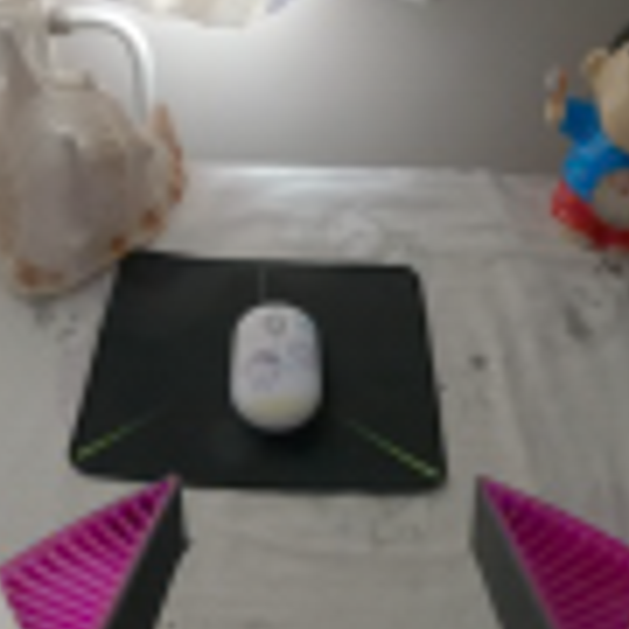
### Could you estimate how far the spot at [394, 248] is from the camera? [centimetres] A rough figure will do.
53 centimetres.

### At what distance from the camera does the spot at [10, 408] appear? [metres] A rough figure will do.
0.40 metres.

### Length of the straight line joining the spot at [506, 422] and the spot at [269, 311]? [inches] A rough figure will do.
7 inches.

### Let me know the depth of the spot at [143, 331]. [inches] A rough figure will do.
18 inches.

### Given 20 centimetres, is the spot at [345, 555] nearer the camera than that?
No.

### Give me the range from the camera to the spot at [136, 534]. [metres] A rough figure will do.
0.13 metres.

